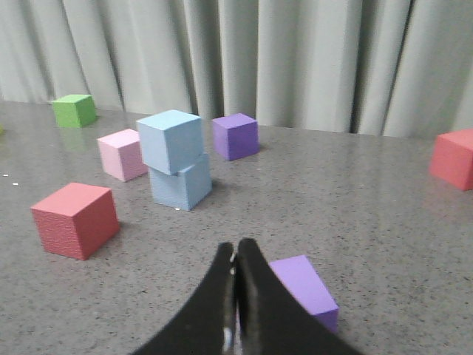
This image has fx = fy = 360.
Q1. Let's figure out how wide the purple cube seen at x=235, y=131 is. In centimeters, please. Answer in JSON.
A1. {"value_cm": 7.9}

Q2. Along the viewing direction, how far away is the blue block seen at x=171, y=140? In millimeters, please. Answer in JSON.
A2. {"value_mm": 442}

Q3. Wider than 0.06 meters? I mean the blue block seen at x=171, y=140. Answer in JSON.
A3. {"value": true}

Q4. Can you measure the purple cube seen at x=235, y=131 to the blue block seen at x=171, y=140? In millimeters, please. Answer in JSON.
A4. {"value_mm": 184}

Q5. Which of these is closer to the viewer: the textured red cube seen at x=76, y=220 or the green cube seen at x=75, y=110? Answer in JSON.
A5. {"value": "textured red cube"}

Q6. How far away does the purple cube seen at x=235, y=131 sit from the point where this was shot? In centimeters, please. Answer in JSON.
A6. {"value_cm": 60.6}

